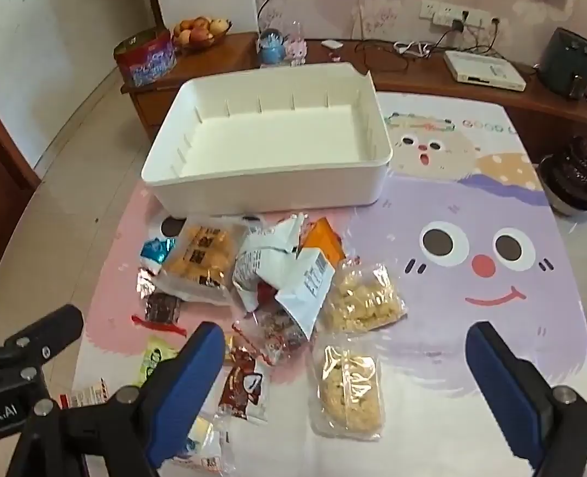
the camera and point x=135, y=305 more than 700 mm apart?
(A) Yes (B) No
B
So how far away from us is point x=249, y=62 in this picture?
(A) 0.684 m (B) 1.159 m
B
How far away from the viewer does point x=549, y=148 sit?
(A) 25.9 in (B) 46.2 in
B
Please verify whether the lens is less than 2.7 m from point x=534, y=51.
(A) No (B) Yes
B
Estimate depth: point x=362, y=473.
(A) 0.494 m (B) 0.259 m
B
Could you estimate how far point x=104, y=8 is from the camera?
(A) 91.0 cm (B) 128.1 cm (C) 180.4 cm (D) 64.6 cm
C
